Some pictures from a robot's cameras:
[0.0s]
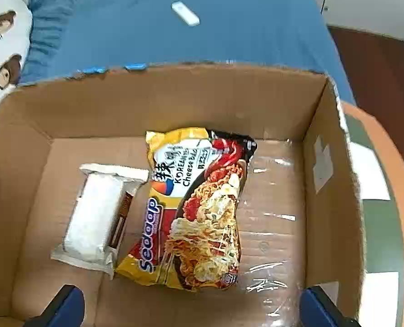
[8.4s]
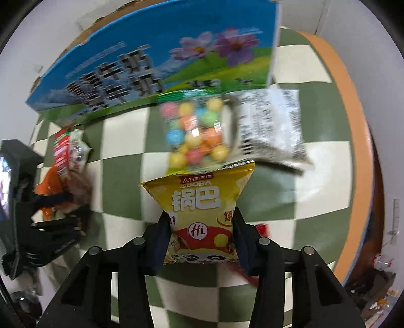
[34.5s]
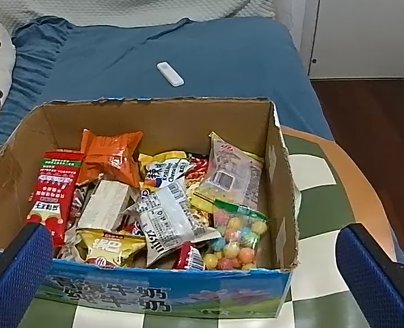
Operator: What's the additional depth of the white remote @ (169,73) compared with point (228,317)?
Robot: 100.9 centimetres
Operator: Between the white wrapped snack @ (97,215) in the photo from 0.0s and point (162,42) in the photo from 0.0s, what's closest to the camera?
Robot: The white wrapped snack @ (97,215) in the photo from 0.0s
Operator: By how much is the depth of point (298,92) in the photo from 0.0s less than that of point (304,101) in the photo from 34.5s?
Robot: 94.3 centimetres
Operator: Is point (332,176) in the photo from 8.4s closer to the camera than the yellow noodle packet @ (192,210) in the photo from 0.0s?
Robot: Yes
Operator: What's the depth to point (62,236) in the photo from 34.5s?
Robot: 40.9 centimetres
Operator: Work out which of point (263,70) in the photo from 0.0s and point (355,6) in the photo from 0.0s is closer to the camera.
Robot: Point (263,70) in the photo from 0.0s
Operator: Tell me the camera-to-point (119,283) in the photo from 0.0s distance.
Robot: 26.0 centimetres
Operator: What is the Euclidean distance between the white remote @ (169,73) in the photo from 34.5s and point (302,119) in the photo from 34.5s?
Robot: 56.0 centimetres
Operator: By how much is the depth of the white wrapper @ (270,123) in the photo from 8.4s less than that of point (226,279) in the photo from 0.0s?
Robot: 9.1 centimetres
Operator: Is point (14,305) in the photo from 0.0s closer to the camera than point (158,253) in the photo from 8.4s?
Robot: No
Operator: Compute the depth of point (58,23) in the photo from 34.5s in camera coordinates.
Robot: 158.4 centimetres
